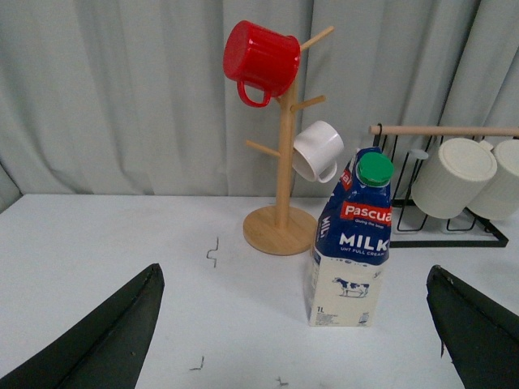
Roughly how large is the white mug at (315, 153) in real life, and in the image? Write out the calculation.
True size: about 9.1 cm
Edges: (307, 180), (325, 122)
Size in pixels = sqrt((325 - 307)^2 + (180 - 122)^2) = 61 px
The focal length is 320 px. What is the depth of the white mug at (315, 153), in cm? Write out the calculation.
Distance from the camera = focal length * true size / size in pixels = 320 * 9.1 / 61 = 47.7 cm
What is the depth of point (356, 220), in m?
0.30
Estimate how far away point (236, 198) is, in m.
0.63
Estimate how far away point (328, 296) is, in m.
0.35
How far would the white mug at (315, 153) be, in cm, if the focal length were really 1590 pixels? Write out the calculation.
Distance from the camera = focal length * true size / size in pixels = 1590 * 9.1 / 61 = 237.2 cm
